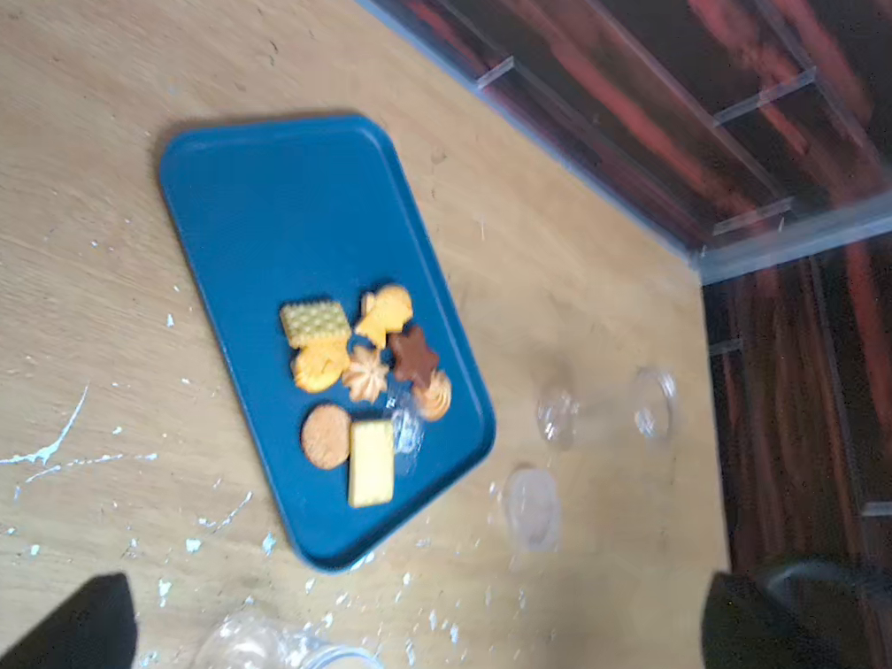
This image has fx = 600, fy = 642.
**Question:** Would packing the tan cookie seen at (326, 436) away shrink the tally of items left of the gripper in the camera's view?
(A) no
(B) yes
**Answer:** (B)

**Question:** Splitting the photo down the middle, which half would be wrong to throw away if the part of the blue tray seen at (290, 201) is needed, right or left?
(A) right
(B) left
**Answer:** (B)

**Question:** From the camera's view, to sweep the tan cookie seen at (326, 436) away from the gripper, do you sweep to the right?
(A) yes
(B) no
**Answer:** (B)

